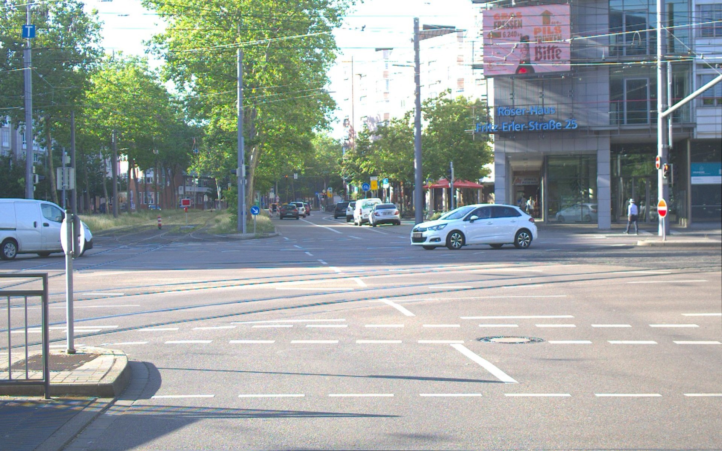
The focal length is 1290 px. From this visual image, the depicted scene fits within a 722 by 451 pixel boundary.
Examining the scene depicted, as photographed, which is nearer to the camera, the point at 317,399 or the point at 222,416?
the point at 222,416

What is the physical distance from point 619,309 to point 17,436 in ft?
37.6

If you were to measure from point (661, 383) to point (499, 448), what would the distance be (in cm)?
342

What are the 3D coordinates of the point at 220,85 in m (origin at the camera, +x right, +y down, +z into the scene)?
(-7.09, -6.94, 66.35)

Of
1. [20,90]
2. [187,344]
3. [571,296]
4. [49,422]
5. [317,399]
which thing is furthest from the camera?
[20,90]

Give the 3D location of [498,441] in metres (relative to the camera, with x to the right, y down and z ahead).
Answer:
(0.90, 1.42, 8.33)

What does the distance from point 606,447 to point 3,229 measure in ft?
105

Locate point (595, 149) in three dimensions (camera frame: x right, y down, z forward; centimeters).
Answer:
(1157, -349, 6300)

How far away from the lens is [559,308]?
18.6m

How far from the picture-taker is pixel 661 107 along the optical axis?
2448 inches

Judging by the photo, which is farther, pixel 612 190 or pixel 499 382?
pixel 612 190

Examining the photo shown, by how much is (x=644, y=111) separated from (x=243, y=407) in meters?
54.0

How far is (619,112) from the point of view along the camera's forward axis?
62535 millimetres

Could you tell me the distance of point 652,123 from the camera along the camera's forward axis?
2406 inches

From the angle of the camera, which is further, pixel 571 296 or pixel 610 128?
pixel 610 128

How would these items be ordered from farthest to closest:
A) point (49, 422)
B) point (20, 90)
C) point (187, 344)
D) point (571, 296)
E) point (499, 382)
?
point (20, 90)
point (571, 296)
point (187, 344)
point (499, 382)
point (49, 422)

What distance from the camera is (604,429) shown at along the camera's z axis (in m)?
8.79

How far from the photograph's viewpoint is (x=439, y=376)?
37.8 ft

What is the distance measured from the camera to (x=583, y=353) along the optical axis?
1334 centimetres

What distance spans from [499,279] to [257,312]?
26.5 ft

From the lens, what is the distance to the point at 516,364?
1234cm

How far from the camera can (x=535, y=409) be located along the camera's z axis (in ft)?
31.5

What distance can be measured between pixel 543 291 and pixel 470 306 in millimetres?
3331
